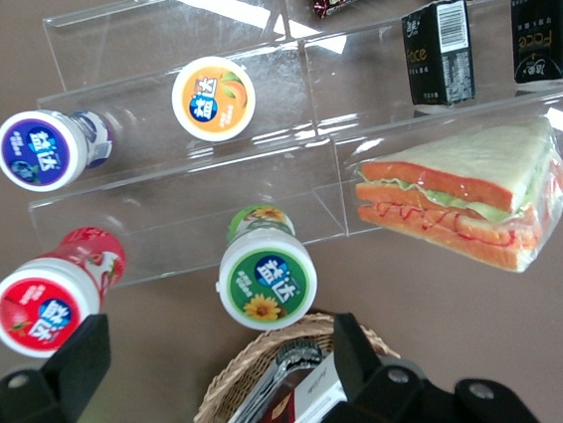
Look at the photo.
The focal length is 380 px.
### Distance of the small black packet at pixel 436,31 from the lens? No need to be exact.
About 27 cm

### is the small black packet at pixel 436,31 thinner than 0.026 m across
No

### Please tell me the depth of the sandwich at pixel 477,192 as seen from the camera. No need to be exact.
About 19 cm

